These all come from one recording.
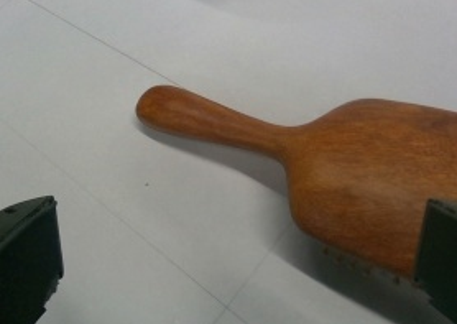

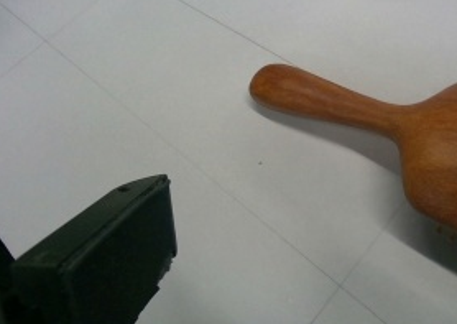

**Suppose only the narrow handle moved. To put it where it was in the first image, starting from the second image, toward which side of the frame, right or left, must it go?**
left

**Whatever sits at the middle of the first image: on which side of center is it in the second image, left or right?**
right

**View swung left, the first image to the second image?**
yes

